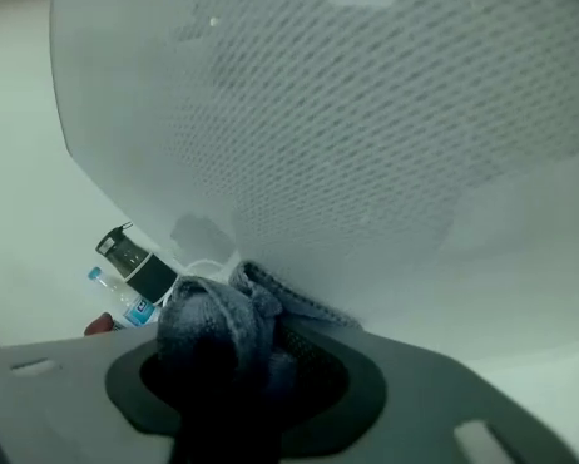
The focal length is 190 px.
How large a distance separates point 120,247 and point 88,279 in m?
0.13

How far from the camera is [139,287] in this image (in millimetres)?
328

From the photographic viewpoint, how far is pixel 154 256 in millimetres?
377

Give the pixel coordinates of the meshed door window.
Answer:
(380, 94)

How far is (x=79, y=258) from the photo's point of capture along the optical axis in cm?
27.6

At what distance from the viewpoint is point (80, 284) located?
0.876 feet

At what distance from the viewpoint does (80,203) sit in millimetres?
295

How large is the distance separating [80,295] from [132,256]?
6.58 inches

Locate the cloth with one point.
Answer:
[211,327]

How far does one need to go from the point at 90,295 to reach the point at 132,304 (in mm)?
113

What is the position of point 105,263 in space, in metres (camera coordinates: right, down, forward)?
(-0.430, 0.084, 0.320)

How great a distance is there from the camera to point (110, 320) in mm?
267

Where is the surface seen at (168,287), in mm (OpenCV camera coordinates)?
(-270, 133, 368)

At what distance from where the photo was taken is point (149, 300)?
0.34m

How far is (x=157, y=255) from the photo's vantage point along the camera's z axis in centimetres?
43.4
